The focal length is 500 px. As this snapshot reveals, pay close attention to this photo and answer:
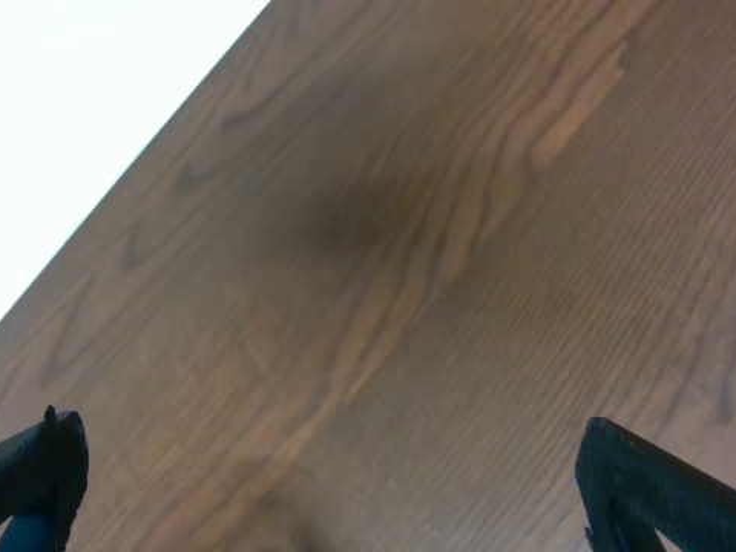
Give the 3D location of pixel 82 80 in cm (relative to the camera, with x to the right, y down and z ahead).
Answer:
(-25.0, -17.1, 41.5)

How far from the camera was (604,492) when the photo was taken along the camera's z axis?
90 mm

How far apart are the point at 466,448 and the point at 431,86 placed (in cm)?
29.4

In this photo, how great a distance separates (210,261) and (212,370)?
3.93 inches

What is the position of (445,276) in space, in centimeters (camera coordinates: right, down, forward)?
(5.7, 0.1, 37.6)

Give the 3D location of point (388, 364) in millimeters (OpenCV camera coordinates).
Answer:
(15, 65, 368)

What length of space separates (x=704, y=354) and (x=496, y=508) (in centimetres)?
15.8

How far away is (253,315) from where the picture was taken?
0.41m

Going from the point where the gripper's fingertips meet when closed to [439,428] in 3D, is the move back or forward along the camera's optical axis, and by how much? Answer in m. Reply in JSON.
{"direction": "forward", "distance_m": 0.251}

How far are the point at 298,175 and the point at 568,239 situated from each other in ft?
0.75

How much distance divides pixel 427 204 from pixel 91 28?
31.6 centimetres

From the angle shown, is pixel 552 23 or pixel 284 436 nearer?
pixel 284 436

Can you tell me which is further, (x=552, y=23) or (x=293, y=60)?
(x=293, y=60)

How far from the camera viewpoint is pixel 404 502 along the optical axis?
337 mm

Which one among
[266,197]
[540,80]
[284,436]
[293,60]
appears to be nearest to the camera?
[284,436]

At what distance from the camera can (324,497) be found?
1.158 feet

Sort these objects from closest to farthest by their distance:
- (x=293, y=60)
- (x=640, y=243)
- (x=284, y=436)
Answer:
1. (x=640, y=243)
2. (x=284, y=436)
3. (x=293, y=60)

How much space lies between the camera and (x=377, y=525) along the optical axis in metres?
0.34

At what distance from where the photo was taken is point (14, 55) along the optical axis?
0.37 m

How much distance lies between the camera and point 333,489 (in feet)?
1.16

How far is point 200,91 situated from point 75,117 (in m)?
0.13

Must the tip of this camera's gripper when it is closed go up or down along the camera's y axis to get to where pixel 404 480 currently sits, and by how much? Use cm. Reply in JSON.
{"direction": "down", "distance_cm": 10.5}

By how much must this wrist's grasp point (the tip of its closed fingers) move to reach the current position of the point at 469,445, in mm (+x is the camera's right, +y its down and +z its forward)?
(74, 78, 241)

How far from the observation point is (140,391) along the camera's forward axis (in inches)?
16.71

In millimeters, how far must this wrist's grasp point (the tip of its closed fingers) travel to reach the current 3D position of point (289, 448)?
297

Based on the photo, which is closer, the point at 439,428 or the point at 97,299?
the point at 439,428

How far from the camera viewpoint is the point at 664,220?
344 mm
